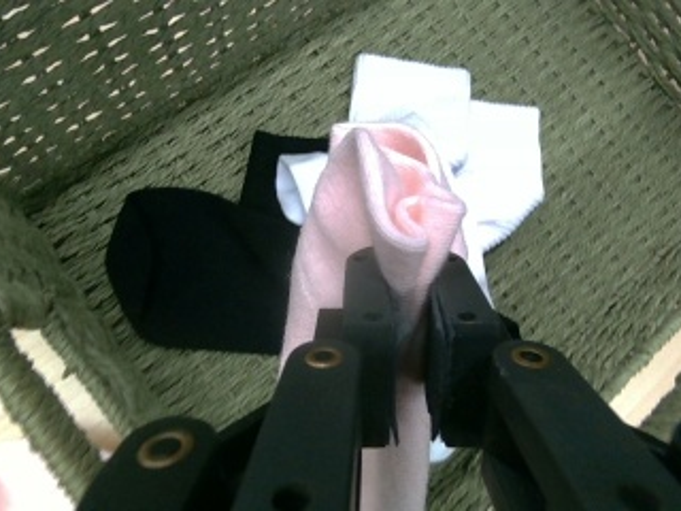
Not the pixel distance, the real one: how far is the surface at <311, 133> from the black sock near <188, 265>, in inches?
4.0 in
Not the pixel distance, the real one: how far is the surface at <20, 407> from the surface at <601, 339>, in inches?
10.1 in
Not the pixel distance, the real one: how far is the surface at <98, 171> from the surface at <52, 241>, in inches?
1.7 in
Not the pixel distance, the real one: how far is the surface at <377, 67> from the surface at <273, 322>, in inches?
6.2 in
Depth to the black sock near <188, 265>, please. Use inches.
9.2 in
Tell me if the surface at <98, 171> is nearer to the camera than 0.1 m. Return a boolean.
false
